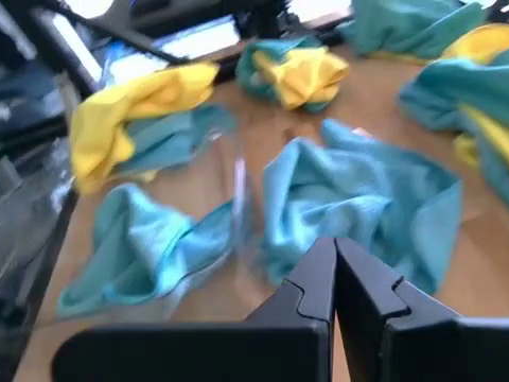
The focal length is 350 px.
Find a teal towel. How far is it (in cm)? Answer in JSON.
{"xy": [402, 27], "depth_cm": 55.8}
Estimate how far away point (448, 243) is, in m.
0.303
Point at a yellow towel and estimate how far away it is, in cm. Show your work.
Position in the image: (172, 90)
Opposite edges: (71, 161), (188, 64)
Apparent size = √((188 − 71)² + (161 − 64)²) = 152 px
True size ≈ 20.8 cm
Depth = focal length × true size / apparent size = 350 × 20.8 / 152 = 47.9 cm
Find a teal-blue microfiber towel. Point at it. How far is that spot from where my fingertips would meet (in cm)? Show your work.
Where the fingertips would meet: at (338, 250), depth ≈ 10.9 cm
Teal-blue microfiber towel: at (405, 215), depth ≈ 33.1 cm
Forward = object depth − fingertip depth = 33.1 − 10.9 = 22.2 cm
Right of the fingertips ≈ 8.6 cm
Down from the fingertips ≈ 0.5 cm
Straight-line distance = √(forward² + right² + down²) = √(22.2² + 8.6² + 0.5²) = 23.8 cm
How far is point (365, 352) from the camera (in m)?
0.072
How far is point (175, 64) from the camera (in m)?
0.611
